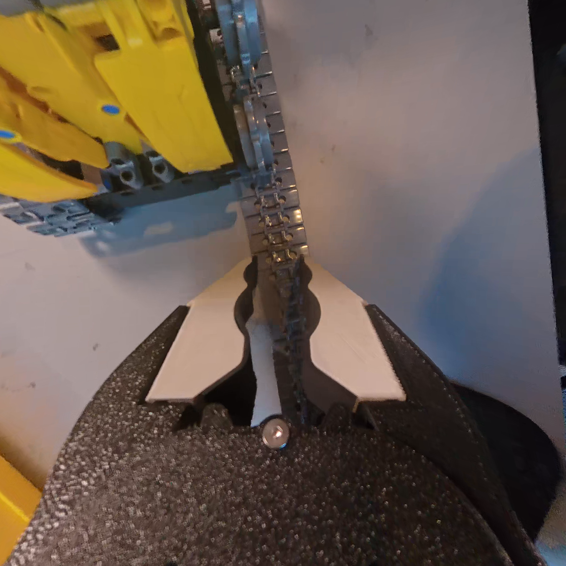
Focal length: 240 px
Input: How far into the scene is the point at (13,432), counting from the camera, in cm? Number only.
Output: 16.4
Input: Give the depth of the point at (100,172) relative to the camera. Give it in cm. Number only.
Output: 11.4
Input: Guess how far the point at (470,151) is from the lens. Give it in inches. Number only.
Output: 6.2
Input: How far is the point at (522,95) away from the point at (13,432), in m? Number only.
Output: 0.412
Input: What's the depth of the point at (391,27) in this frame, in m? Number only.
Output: 0.153
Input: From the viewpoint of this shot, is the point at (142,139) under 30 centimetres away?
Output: yes
